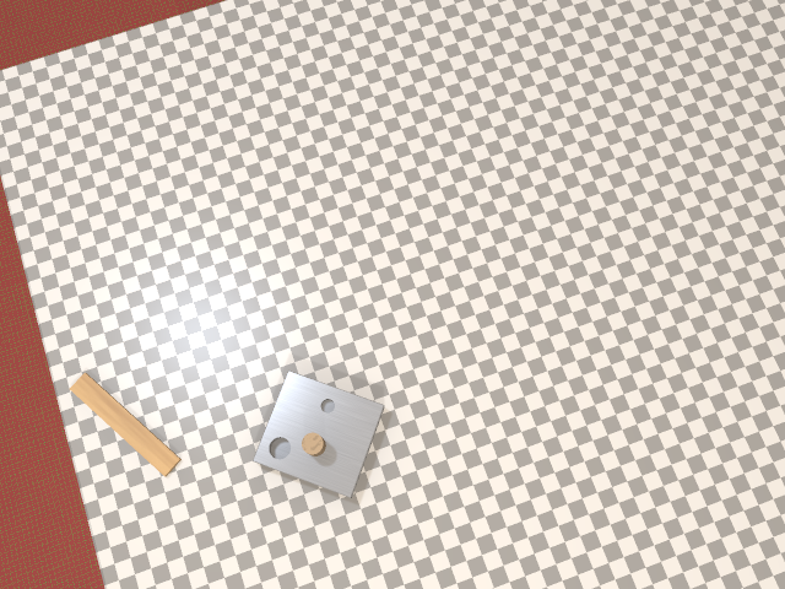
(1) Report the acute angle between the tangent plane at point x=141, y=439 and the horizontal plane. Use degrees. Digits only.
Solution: 0
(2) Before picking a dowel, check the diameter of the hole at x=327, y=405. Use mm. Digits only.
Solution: 9
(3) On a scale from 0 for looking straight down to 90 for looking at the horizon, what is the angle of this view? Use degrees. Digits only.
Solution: 15
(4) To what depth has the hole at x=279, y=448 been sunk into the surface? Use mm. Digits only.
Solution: 9
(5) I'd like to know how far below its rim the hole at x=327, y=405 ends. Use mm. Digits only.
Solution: 5
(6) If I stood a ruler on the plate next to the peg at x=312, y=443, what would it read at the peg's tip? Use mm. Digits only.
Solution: 21
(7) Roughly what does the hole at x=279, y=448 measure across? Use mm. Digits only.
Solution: 14
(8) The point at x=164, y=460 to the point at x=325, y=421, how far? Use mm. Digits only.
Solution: 109
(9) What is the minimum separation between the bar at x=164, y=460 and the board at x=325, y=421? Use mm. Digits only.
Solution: 49
